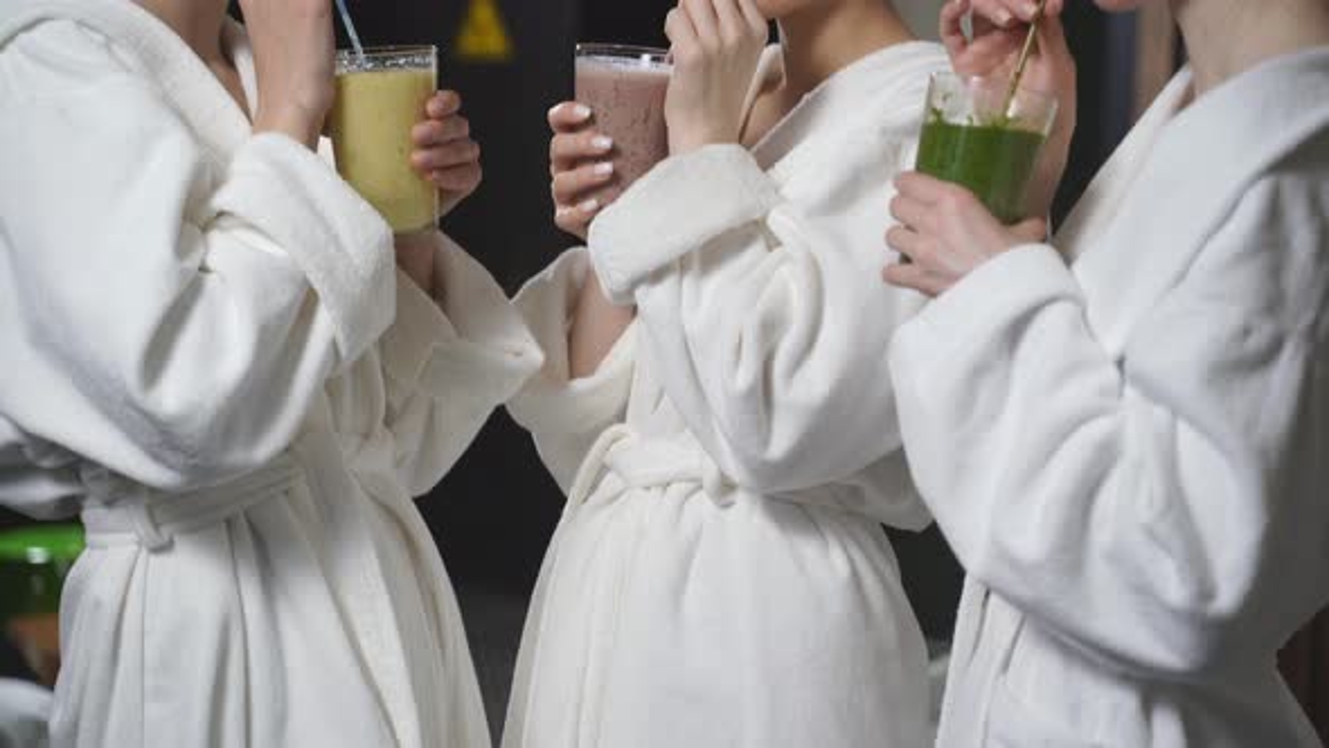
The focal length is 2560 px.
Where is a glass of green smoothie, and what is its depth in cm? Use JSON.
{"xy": [386, 131], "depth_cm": 202.0}
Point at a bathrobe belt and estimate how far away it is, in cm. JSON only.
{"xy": [181, 508], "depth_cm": 198.3}
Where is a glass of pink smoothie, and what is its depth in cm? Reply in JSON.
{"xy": [627, 107], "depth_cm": 208.6}
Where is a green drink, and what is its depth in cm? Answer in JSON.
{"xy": [985, 140], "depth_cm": 177.9}
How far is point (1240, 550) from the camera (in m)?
1.65
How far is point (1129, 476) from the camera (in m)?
1.68
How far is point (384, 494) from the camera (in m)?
2.17
